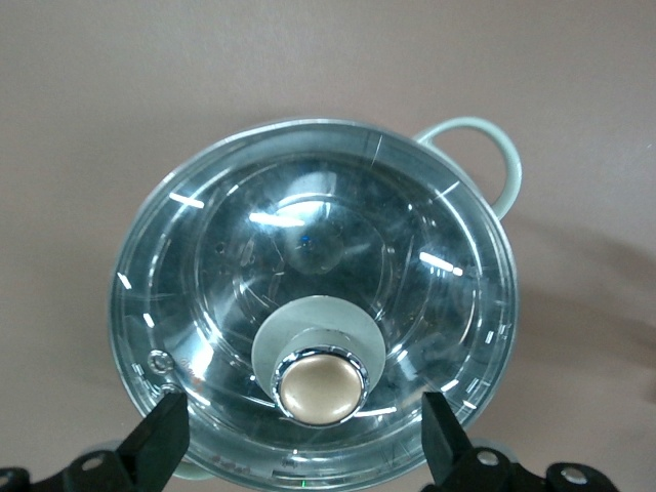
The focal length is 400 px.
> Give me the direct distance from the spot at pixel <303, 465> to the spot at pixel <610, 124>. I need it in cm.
About 38.0 centimeters apart.
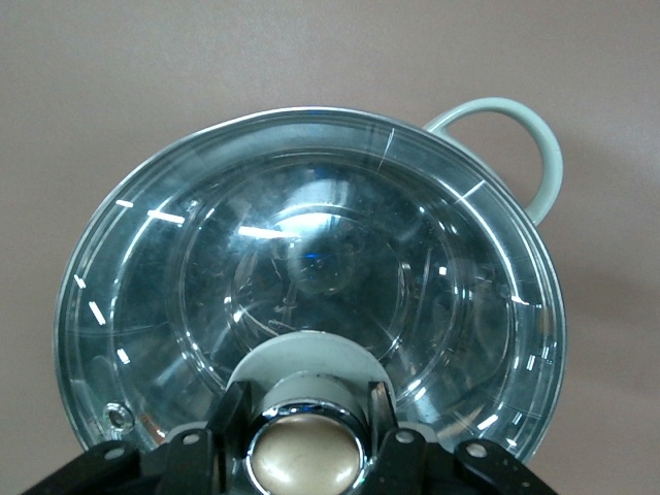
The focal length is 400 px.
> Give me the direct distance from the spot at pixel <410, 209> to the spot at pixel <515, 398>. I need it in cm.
About 11.3 centimeters apart.
